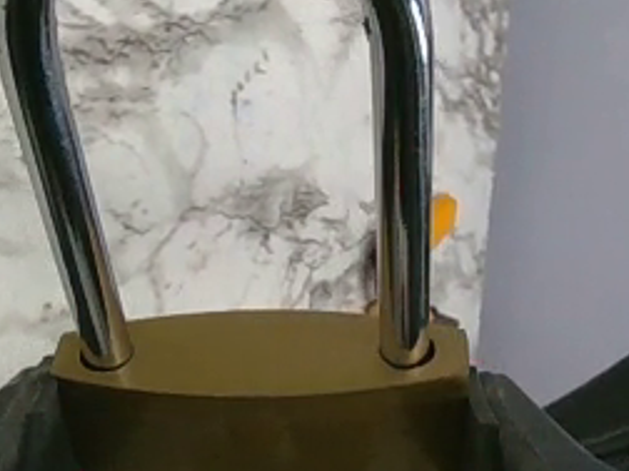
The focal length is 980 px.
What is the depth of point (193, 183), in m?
0.417
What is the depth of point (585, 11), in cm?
78.5
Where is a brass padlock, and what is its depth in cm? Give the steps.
Pixel: (273, 444)
Opposite edges: (47, 221), (429, 178)
Size in pixels = sqrt((429 - 47)^2 + (221 - 178)^2) = 384 px
Real size ≈ 4.6 cm
Distance from the camera = focal length * real size / size in pixels = 980 * 4.6 / 384 = 11.7 cm
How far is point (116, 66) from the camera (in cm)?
36.3
